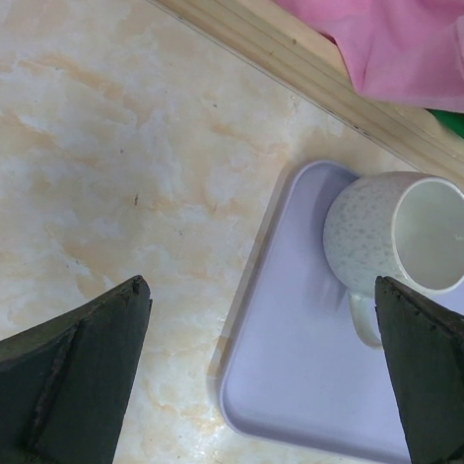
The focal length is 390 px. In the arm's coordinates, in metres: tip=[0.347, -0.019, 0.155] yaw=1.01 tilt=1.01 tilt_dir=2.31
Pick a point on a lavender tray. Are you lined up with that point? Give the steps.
Lavender tray: pixel (304, 384)
Going straight down, the gripper lands at: (189, 278)
Offset right in the image: about 0.095 m
Offset up in the image: about -0.086 m
Image right, in the arm's axes = (cos(yaw), sin(yaw)) = (cos(1.01), sin(1.01)) = (0.532, 0.847)
Image up, in the arm's axes = (-sin(yaw), cos(yaw)) = (-0.847, 0.532)
Move = offset right * image right + offset up * image up = 0.095 * (0.532, 0.847) + (-0.086) * (-0.847, 0.532) = (0.123, 0.035) m
Target = tip + move = (0.347, -0.019) + (0.123, 0.035) = (0.470, 0.016) m
Length of the move = sqrt(0.123^2 + 0.035^2) = 0.128 m
Lined up (within 0.02 m)? 0.128 >= 0.02, so no
